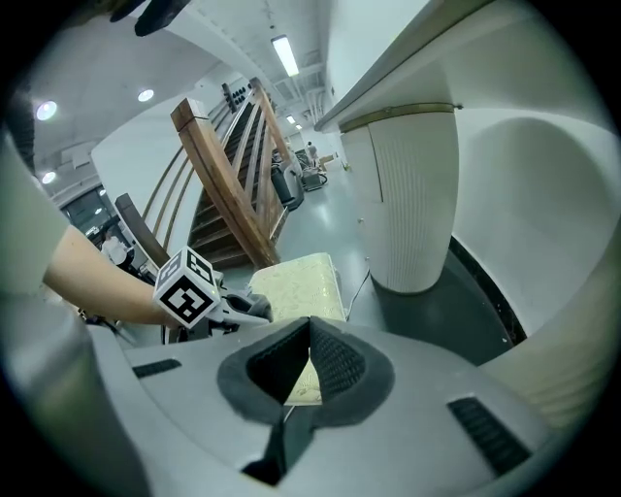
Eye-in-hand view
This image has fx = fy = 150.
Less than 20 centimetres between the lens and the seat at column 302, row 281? no
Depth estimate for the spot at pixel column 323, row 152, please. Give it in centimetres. 481.9 centimetres
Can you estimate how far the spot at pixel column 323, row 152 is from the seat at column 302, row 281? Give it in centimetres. 568.7 centimetres
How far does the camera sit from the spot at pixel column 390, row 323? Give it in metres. 0.548 metres
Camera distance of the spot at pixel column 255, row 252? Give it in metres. 1.033 metres
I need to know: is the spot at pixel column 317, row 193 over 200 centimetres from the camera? yes
